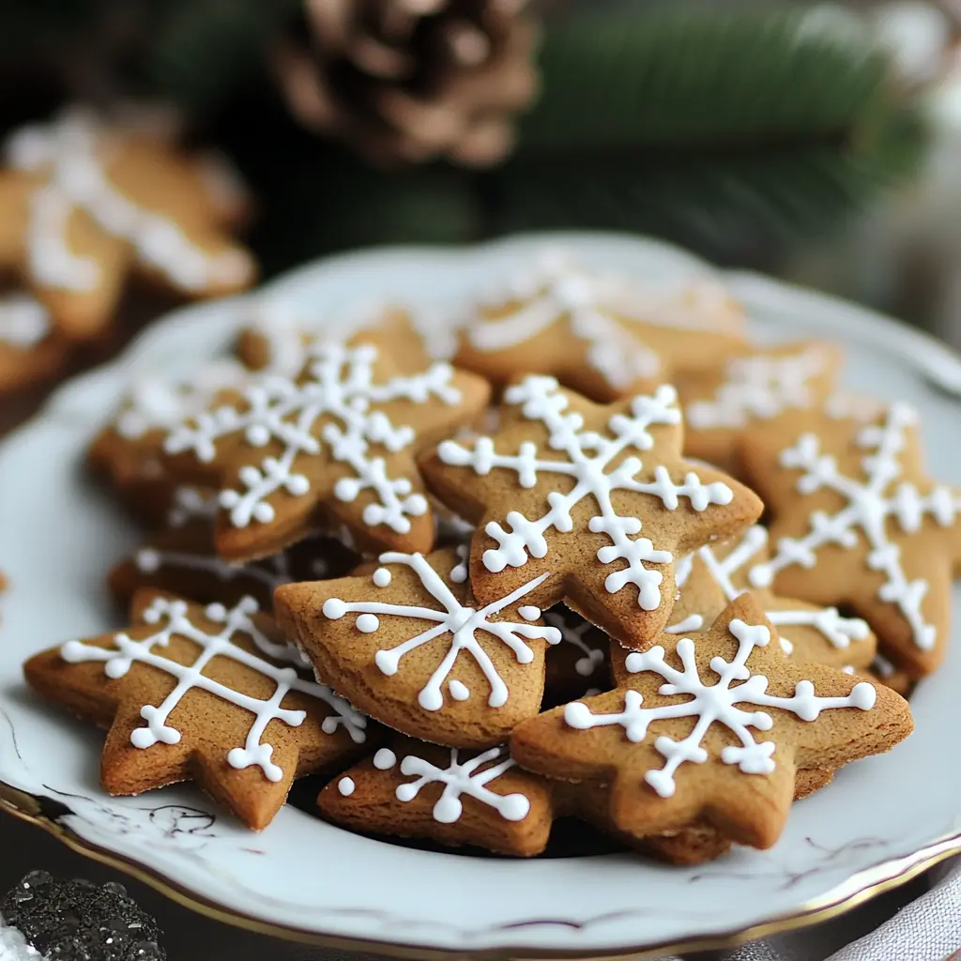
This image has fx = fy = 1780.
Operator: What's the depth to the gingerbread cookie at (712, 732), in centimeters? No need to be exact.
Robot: 32 centimeters
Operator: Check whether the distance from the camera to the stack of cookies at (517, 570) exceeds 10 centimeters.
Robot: Yes
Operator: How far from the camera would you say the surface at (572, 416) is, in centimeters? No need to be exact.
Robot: 37 centimeters
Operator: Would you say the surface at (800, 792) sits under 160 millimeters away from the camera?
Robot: No
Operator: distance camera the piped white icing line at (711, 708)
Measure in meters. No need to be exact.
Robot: 0.32 meters
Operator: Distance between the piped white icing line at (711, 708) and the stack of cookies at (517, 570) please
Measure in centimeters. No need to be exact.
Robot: 4 centimeters
